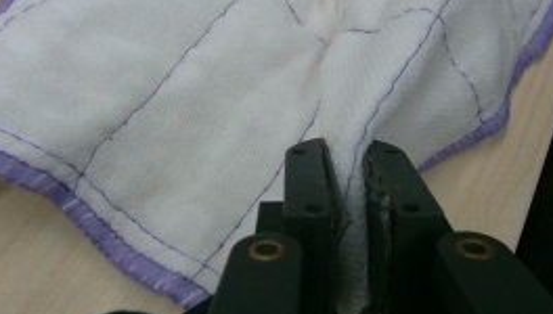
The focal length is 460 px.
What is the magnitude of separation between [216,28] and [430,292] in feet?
0.331

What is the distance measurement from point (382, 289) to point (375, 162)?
26 millimetres

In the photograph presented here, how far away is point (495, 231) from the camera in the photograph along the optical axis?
12.4 cm

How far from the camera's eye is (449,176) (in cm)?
12.6

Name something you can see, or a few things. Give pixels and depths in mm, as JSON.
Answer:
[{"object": "cloth", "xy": [177, 72], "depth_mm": 131}]

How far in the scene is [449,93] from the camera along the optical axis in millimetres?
119

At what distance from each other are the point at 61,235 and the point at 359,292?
8.2 centimetres

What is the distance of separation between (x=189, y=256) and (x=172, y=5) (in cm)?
7.5

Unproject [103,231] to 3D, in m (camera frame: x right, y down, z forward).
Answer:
(-0.040, 0.017, 0.108)

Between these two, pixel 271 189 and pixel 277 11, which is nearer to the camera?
pixel 271 189

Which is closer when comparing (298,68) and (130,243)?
(130,243)

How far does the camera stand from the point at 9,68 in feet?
0.364

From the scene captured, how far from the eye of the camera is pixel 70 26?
121 mm

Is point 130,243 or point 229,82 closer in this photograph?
point 130,243

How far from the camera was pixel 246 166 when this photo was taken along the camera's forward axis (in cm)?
11.8

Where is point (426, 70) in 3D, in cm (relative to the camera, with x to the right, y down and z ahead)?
(3.8, -2.2, 11.3)

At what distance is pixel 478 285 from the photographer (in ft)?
0.194

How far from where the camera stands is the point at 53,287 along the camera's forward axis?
4.92 inches
